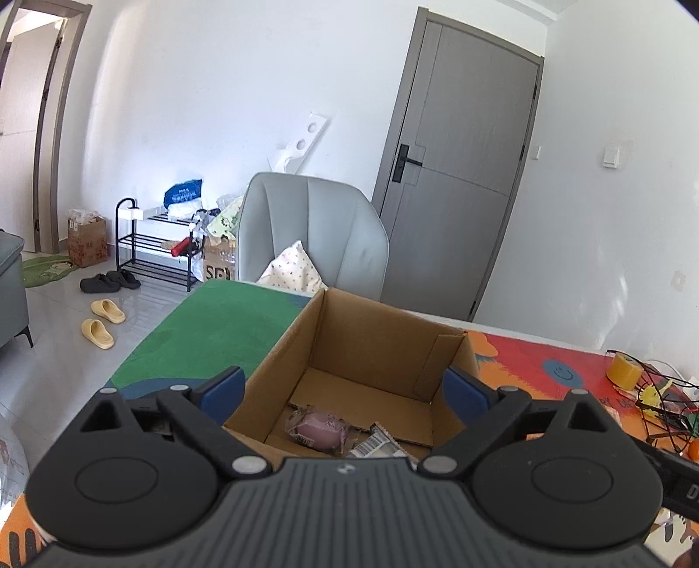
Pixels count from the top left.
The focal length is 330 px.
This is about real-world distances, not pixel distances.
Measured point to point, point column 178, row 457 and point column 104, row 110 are 261 cm apart.
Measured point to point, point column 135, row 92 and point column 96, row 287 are 131 cm apart.
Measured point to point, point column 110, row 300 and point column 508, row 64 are 276 cm apart.
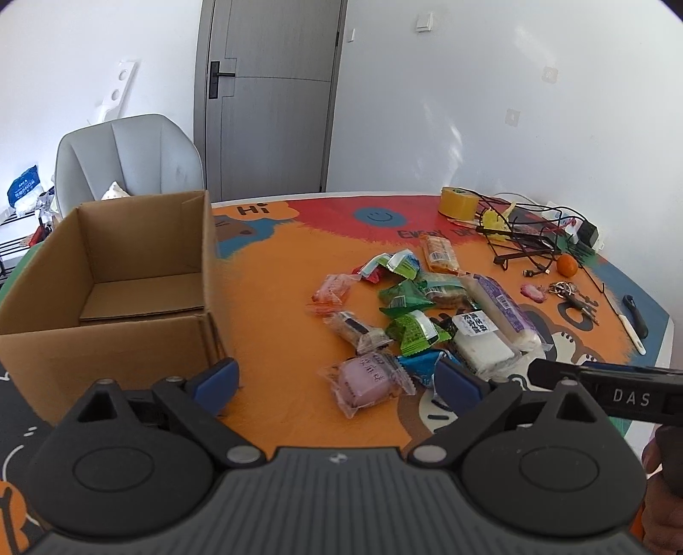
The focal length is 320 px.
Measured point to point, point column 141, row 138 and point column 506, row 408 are 100 cm apart.
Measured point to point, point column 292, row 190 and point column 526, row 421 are 207 cm apart.
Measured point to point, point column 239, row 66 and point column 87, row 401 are 190 cm apart.
